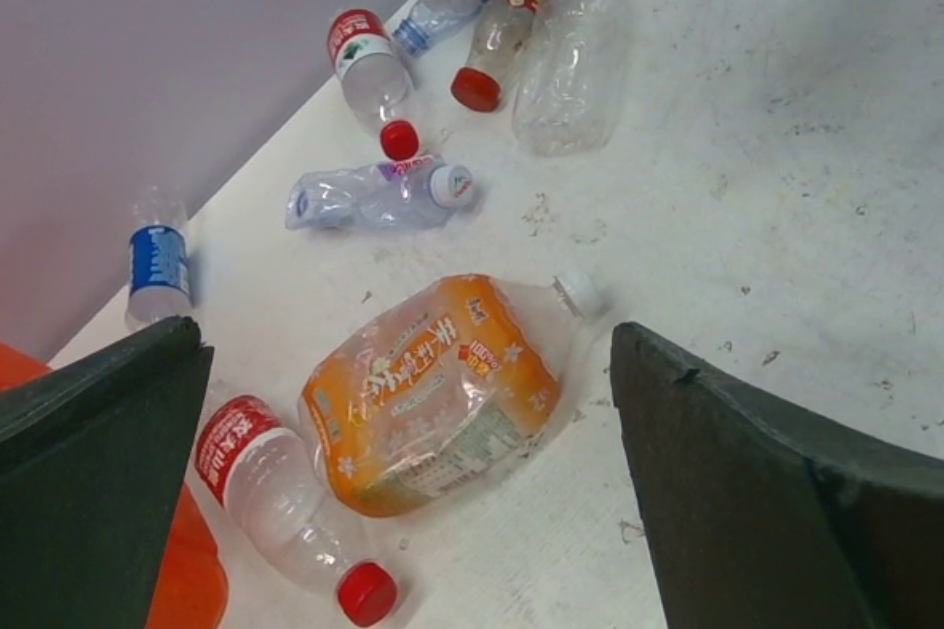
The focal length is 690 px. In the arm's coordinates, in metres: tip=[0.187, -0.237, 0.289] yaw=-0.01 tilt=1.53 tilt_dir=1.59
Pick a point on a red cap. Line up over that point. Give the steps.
Red cap: pixel (368, 589)
Going straight down, the gripper lands at: (677, 578)
Gap right in the picture: about -0.162 m
Gap up in the picture: about 0.001 m
Picture right, in the arm's axes = (cos(yaw), sin(yaw)) = (cos(-0.01), sin(-0.01)) = (1.000, -0.010)
Picture up, in the arm's axes = (-sin(yaw), cos(yaw)) = (0.010, 1.000)
Move = gap right * picture right + gap up * picture up = -0.162 * (1.000, -0.010) + 0.001 * (0.010, 1.000) = (-0.162, 0.003) m
New position = tip + move = (0.187, -0.237) + (-0.162, 0.003) = (0.025, -0.234) m
Distance to move = sqrt((-0.162)^2 + 0.003^2) = 0.162 m
Lined up to begin with (within 0.02 m)? 0.162 >= 0.02, so no
